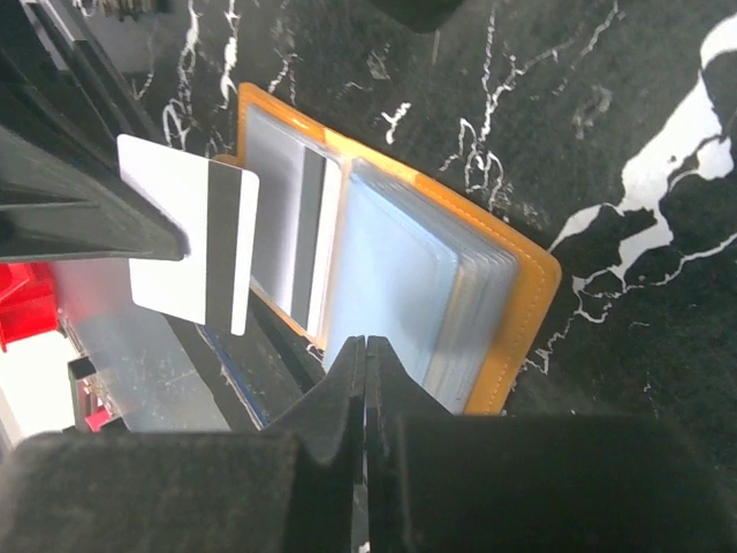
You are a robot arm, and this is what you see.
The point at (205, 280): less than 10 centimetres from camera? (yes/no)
no
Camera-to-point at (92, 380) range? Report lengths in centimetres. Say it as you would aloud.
seventy-four centimetres
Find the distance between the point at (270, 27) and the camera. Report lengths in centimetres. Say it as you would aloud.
twenty centimetres
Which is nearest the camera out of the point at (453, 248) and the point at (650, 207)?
the point at (650, 207)
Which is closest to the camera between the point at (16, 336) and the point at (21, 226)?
the point at (21, 226)
